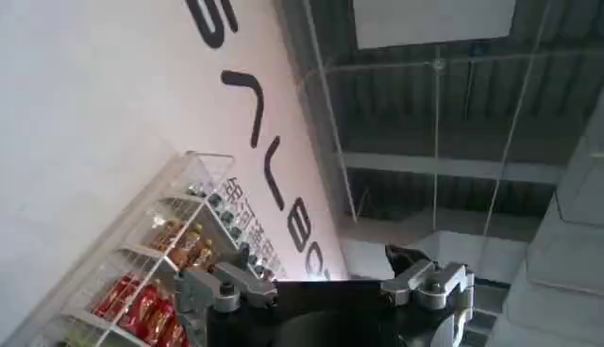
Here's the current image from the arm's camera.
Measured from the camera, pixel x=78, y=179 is 1040mm away.
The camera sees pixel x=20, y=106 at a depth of 881mm.
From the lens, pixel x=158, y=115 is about 1310mm away.
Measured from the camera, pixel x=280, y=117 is 2255mm away.
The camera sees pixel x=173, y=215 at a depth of 1307mm.
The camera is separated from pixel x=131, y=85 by 1191mm.
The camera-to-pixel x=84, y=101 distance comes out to 1037mm.
